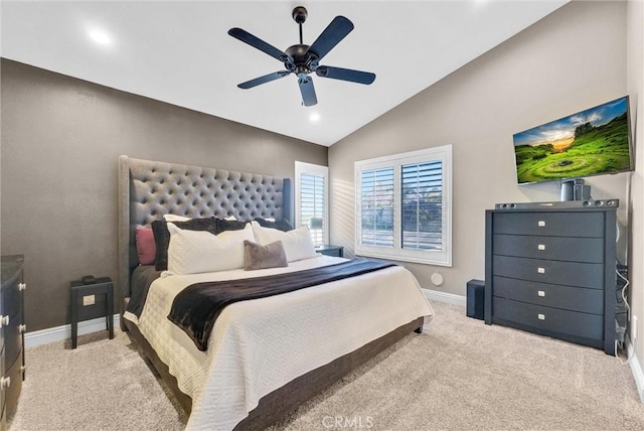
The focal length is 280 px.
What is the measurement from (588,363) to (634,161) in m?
1.67

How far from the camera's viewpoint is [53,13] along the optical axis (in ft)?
6.85

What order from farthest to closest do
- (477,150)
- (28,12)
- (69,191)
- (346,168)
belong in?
(346,168)
(477,150)
(69,191)
(28,12)

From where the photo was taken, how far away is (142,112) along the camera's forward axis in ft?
10.4

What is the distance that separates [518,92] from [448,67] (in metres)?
0.87

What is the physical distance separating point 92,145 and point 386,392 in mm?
3466

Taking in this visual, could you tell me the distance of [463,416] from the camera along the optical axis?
1684 mm

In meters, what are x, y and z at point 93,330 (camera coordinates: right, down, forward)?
(-2.32, 1.17, 2.87)

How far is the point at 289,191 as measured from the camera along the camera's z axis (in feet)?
14.7

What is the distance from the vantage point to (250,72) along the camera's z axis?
9.80 feet

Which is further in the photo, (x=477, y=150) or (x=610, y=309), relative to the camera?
(x=477, y=150)

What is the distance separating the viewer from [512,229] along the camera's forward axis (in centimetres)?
296

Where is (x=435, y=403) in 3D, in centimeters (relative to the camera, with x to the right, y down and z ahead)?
(72, 119, 180)

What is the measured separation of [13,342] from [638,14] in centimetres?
482

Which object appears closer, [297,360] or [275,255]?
[297,360]

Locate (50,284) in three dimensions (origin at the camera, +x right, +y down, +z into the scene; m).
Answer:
(-2.54, 0.65, 2.66)

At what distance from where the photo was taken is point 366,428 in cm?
159

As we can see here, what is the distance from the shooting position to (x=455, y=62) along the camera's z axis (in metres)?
3.52

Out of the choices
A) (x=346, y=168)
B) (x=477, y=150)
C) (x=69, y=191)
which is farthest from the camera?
(x=346, y=168)

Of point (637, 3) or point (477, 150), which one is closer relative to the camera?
point (637, 3)

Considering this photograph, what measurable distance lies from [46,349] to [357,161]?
4.33 m

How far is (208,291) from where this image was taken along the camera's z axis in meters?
1.83

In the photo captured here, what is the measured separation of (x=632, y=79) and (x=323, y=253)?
373 centimetres
